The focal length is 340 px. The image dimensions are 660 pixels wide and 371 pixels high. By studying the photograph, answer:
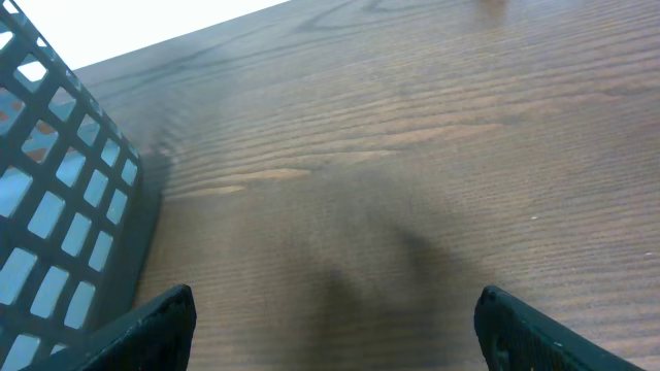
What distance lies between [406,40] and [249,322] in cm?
31.5

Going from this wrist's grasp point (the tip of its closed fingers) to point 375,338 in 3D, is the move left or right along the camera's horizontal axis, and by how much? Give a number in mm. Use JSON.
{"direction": "right", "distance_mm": 27}

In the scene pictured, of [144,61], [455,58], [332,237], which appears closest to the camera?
[332,237]

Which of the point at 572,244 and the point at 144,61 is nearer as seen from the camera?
the point at 572,244

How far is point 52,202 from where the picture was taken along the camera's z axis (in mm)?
190

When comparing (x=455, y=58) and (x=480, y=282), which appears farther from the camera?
(x=455, y=58)

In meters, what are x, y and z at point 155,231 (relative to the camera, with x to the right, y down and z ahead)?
(-0.153, 0.039, 0.289)

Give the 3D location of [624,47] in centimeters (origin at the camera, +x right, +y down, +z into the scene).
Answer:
(24.7, -11.7, 28.0)

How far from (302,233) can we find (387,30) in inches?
10.44

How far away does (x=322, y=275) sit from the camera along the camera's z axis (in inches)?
8.96

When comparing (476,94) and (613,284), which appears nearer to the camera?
(613,284)

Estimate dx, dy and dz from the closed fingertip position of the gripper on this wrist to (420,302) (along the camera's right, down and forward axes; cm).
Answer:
(5.5, 3.6, 10.7)

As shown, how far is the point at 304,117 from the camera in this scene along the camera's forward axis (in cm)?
32.7

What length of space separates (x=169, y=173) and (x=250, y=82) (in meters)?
0.138

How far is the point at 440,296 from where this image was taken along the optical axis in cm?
20.1

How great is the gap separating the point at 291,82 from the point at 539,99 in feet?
0.780

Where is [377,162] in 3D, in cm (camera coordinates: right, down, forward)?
(3.8, -2.0, 27.3)

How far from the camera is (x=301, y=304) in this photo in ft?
0.720

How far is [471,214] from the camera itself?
0.743ft

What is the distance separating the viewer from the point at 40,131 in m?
0.196

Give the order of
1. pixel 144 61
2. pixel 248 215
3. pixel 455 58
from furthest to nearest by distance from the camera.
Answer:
pixel 144 61, pixel 455 58, pixel 248 215

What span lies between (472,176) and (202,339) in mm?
219

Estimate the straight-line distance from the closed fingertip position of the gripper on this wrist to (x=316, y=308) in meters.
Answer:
0.128

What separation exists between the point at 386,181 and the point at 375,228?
41mm

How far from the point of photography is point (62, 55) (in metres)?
0.527

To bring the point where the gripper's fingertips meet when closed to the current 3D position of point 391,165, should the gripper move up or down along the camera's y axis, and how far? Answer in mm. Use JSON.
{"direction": "up", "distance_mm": 51}

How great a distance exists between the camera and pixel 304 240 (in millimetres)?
247
